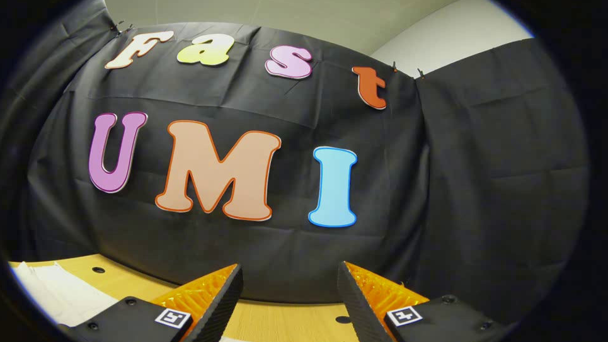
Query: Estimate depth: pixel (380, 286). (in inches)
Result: 4.1 inches
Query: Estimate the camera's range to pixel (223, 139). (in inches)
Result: 21.0 inches
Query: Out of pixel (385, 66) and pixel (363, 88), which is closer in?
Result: pixel (363, 88)
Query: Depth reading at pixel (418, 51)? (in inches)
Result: 44.6 inches
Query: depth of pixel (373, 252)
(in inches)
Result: 25.4 inches
